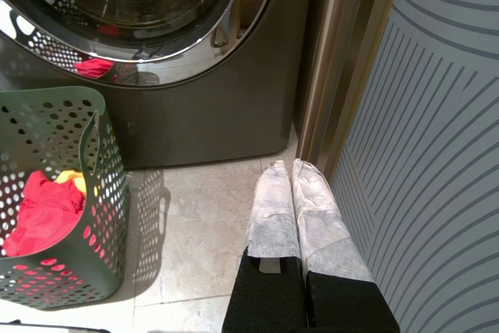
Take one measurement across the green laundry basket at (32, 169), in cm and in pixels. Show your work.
Actual span: about 42.9 cm
Edges: (32, 89), (32, 306)
Span in the image = 306 - 89 = 217 px
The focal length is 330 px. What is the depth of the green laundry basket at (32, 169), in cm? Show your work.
Distance from the camera = focal length * actual span / span in the image = 330 * 42.9 / 217 = 65.2 cm
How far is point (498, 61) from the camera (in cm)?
18.4
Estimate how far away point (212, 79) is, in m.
0.70
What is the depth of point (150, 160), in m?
0.88
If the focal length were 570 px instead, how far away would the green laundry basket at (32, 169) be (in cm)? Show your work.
Distance from the camera = focal length * actual span / span in the image = 570 * 42.9 / 217 = 112.7 cm
